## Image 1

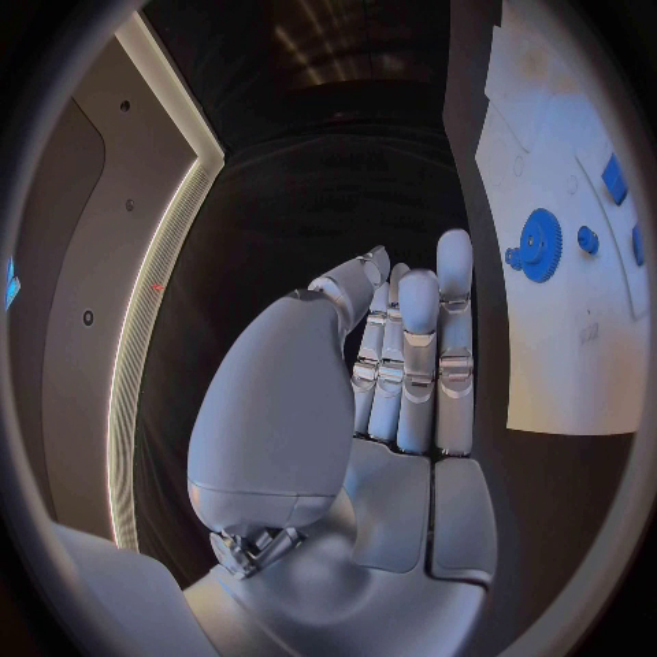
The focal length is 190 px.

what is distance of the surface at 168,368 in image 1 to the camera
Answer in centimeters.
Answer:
Approximately 83.2 centimetres.
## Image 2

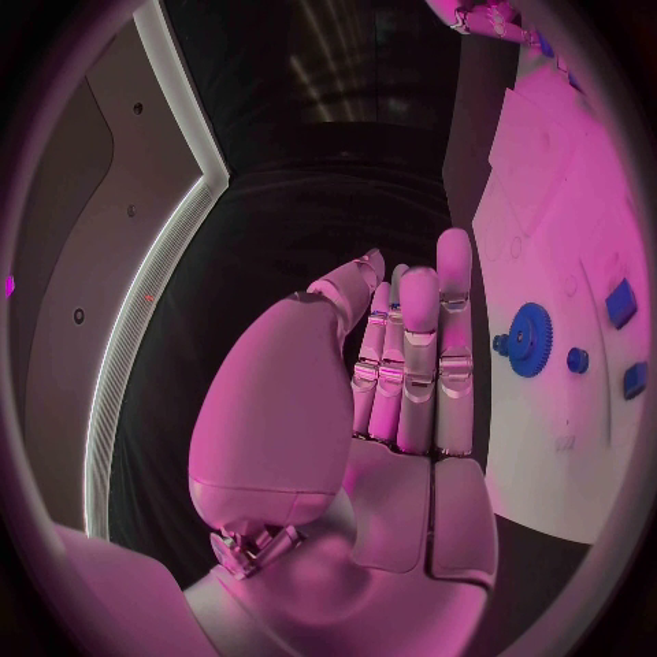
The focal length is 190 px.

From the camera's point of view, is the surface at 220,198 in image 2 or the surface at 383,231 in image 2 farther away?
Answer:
The surface at 220,198 in image 2.
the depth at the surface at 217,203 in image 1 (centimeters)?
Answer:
Approximately 104.9 centimetres.
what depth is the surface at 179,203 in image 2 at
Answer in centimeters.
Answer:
Approximately 99.3 centimetres.
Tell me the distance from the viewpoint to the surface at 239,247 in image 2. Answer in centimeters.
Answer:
Approximately 95.7 centimetres.
